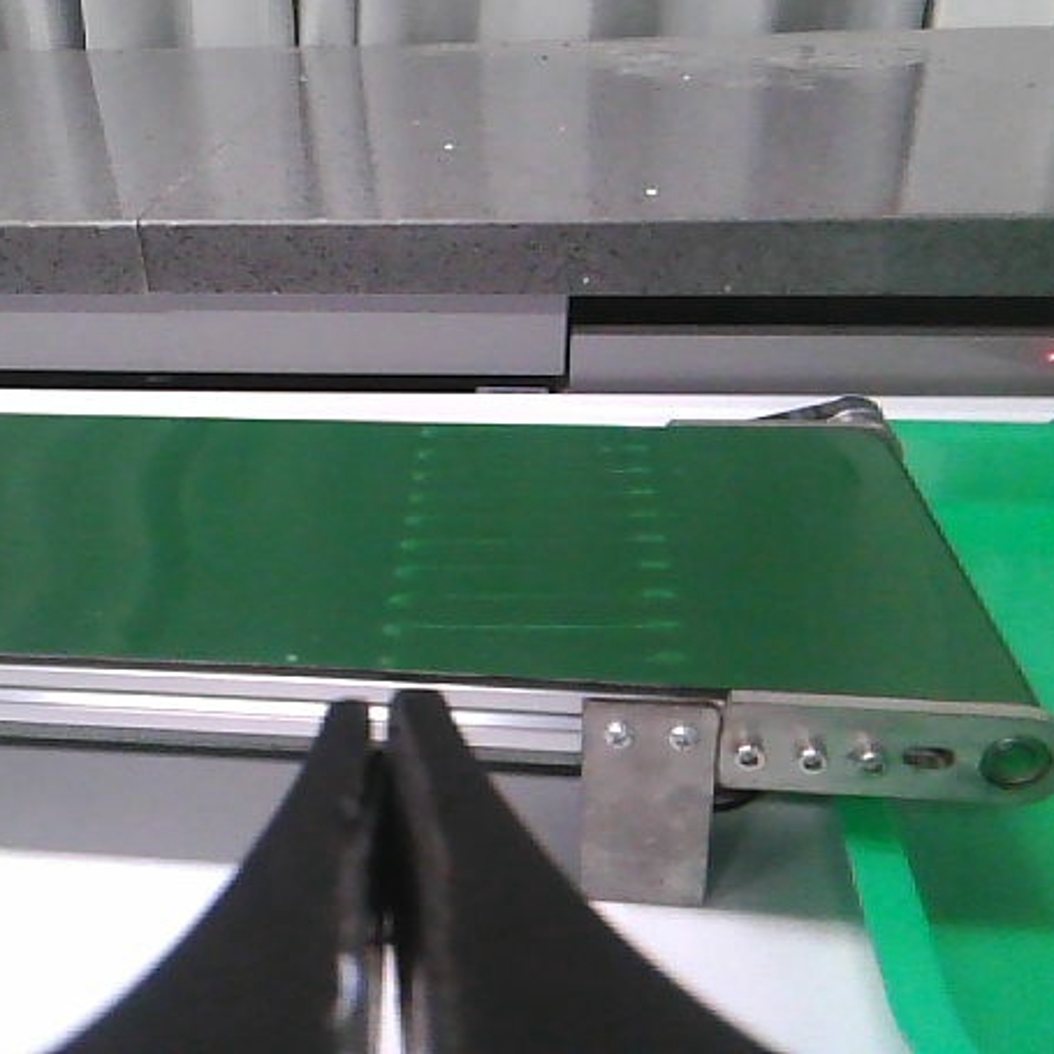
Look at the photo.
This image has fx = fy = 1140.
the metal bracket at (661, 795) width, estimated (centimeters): 3
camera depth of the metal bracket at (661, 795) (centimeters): 30
